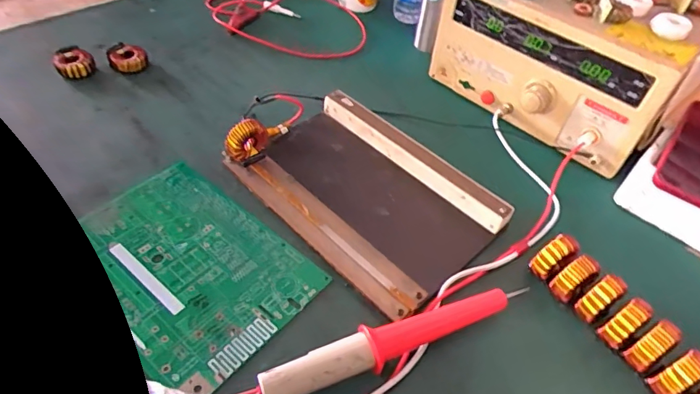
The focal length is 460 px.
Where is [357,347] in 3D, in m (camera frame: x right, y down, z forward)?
(0.007, 0.130, 0.400)

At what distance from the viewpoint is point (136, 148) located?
1.910 feet

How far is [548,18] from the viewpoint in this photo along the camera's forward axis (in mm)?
567

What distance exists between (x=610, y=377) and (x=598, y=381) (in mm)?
14

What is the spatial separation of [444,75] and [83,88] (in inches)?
20.72

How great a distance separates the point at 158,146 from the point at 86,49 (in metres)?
0.228

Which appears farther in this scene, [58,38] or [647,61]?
[58,38]

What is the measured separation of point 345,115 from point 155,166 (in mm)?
250

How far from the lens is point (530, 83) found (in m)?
0.616

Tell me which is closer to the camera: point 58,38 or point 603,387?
point 603,387

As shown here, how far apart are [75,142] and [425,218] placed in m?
0.436

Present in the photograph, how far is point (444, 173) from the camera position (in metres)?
0.558

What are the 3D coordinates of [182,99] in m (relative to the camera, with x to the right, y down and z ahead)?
(-0.236, -0.137, 0.653)

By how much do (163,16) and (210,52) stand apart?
0.447 feet

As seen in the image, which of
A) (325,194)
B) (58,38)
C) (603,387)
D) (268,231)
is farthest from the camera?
(58,38)

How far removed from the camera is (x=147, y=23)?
0.774 metres

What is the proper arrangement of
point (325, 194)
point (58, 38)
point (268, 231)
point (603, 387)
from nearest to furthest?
point (603, 387) → point (268, 231) → point (325, 194) → point (58, 38)

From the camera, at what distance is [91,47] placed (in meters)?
0.688

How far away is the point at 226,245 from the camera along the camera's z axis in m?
0.497

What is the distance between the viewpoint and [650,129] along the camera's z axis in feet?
1.943

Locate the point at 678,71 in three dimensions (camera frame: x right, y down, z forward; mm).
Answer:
(356, -136, 502)

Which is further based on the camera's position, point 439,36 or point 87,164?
point 439,36

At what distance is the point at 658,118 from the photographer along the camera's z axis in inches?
22.93
